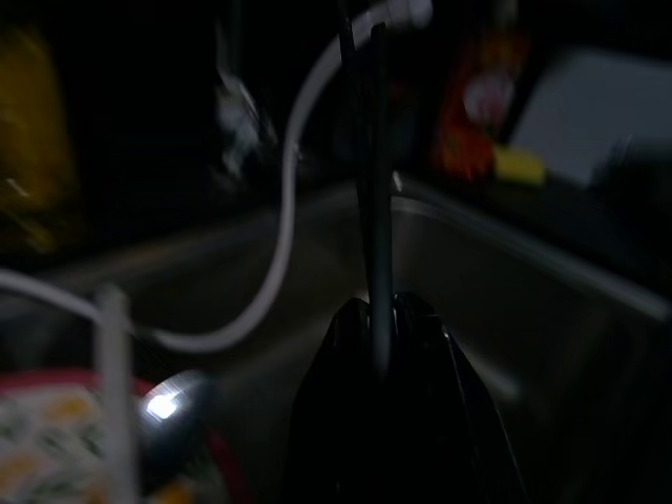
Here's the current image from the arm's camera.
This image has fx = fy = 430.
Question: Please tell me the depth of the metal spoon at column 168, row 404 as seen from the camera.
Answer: Around 224 mm.

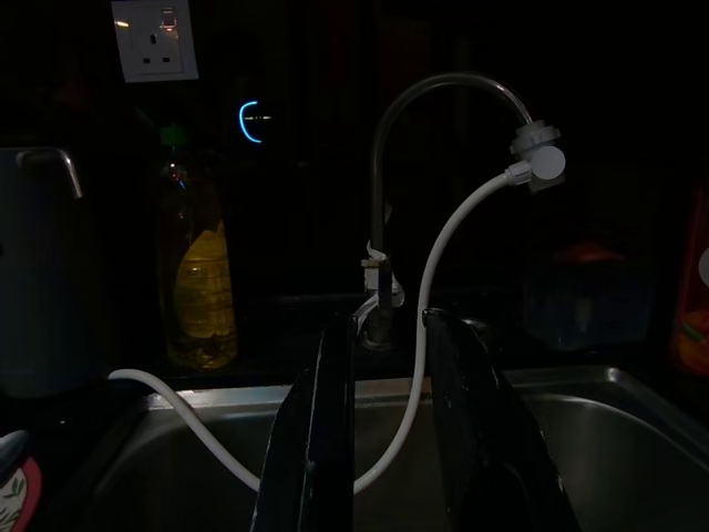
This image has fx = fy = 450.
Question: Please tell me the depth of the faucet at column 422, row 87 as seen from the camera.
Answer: Around 439 mm.

